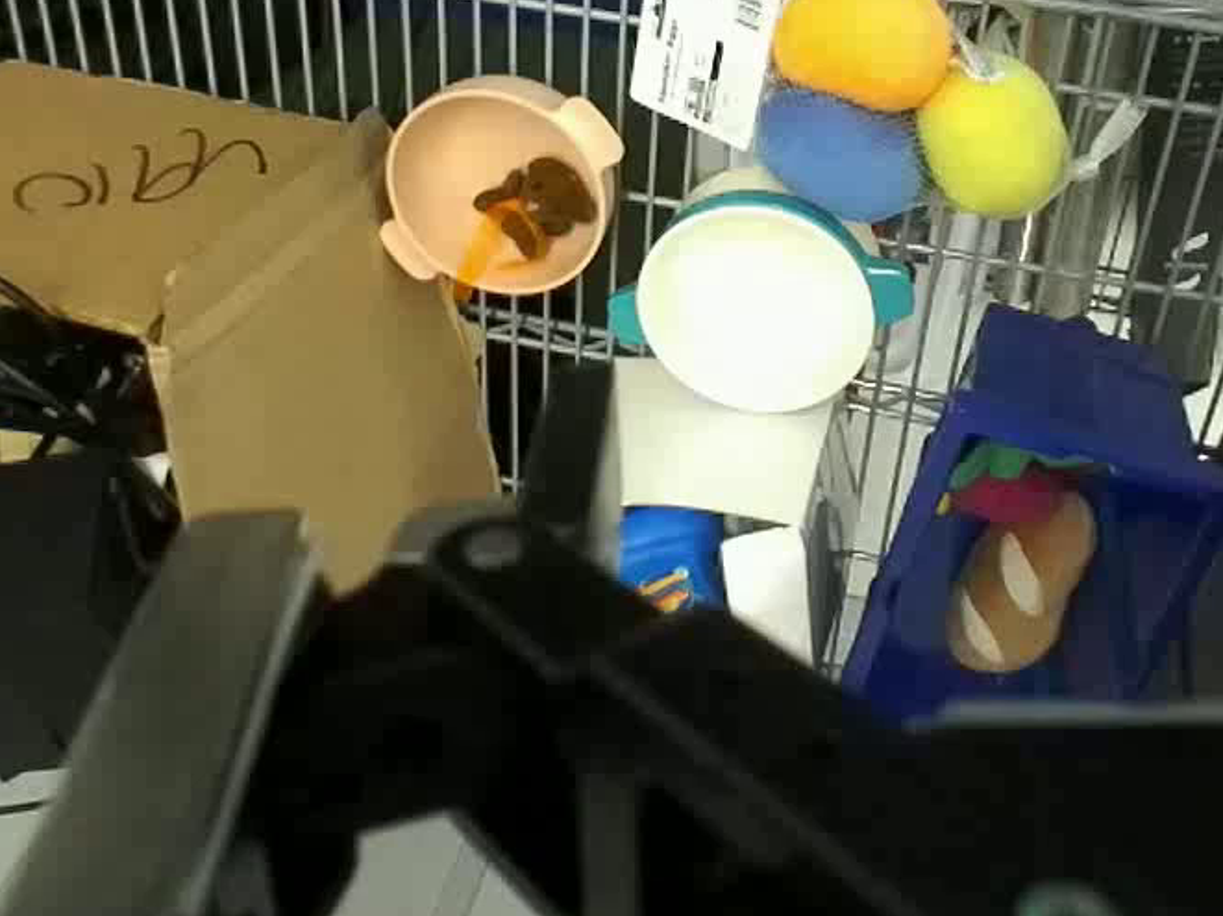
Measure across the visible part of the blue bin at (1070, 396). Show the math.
Physical size ~ 13.5 cm
Opposite edges: (913, 485), (1188, 609)
Size in the image = sqrt((1188 - 913)**2 + (609 - 485)**2) = 302 px
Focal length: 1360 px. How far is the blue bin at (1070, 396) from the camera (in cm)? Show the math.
Depth = focal length * physical size / size in the image = 1360 * 13.5 / 302 = 60.8 cm
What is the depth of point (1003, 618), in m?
0.68
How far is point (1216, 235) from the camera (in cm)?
93.2
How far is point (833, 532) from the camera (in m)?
0.80
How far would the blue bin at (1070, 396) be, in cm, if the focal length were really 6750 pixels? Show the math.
Depth = focal length * physical size / size in the image = 6750 * 13.5 / 302 = 301.7 cm
